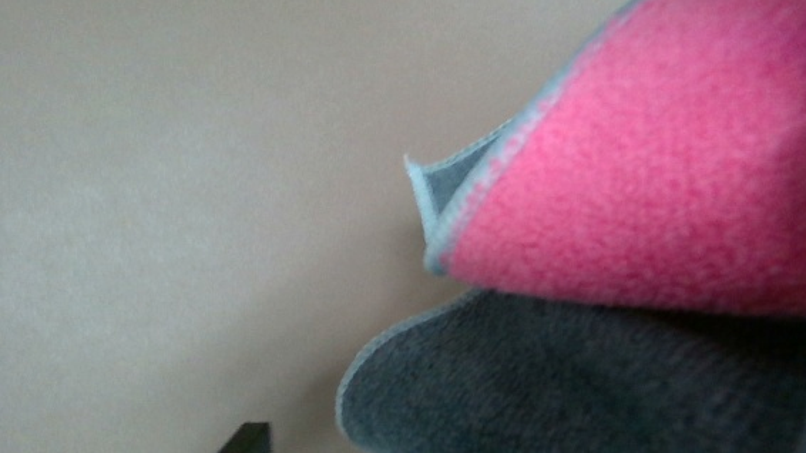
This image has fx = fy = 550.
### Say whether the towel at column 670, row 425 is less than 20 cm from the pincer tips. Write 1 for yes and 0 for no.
1

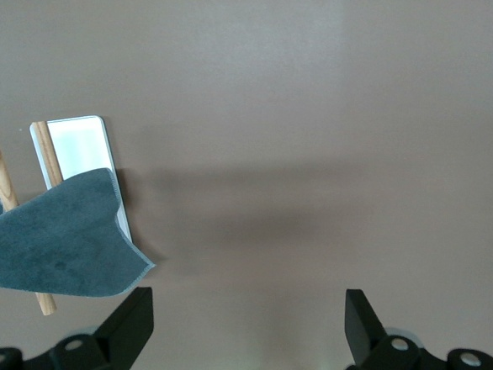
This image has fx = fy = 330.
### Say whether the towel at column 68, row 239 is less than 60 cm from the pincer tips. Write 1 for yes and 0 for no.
1

